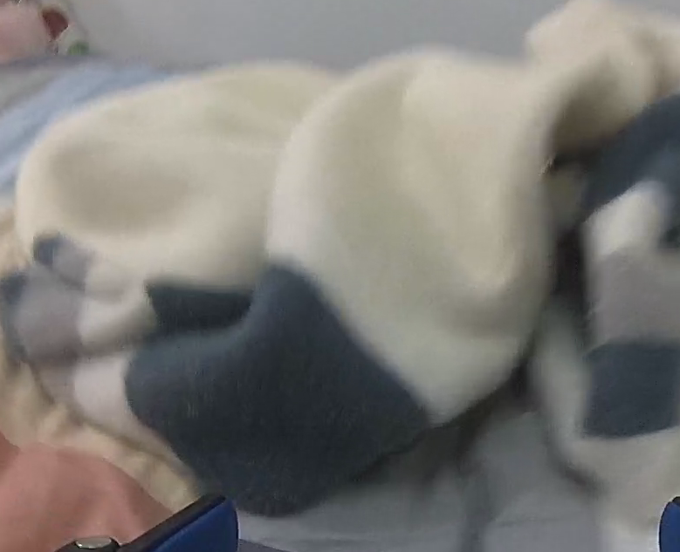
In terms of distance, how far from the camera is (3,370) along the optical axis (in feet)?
0.89

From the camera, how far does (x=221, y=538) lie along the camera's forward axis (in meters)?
0.13

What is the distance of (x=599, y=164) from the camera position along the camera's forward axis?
0.22m

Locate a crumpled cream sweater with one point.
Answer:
[418, 214]

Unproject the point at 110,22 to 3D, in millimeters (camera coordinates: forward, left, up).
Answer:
(1583, 629, 682)

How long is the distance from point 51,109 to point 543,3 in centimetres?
114.5

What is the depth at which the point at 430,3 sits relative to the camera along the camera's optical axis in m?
1.40

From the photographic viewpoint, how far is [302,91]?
54.2cm

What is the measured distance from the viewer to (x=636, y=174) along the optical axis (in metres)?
0.21

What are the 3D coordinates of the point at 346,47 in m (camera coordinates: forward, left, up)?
(1.494, 0.000, 0.544)

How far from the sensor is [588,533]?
18.9 cm

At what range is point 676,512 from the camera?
113 millimetres
